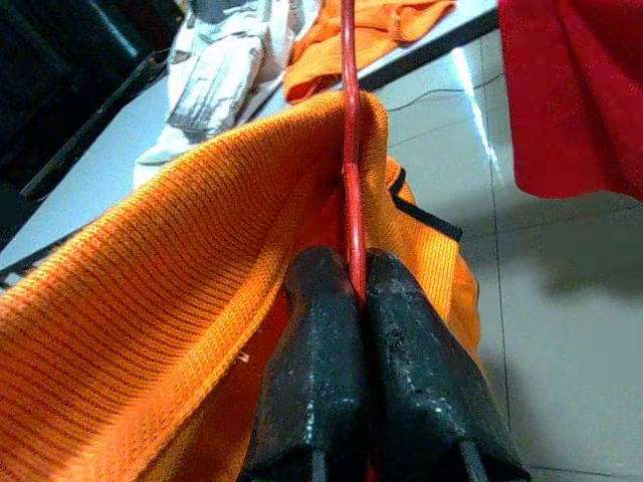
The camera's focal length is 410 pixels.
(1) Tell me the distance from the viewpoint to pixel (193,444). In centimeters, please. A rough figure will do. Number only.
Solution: 9
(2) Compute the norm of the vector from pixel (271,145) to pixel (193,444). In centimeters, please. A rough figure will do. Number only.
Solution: 7
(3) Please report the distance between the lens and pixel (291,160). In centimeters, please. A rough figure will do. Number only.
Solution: 10
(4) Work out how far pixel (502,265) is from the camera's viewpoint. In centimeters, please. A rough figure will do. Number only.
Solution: 96
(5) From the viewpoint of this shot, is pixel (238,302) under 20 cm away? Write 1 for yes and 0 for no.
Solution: 1
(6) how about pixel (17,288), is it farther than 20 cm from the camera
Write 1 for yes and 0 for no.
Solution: 0
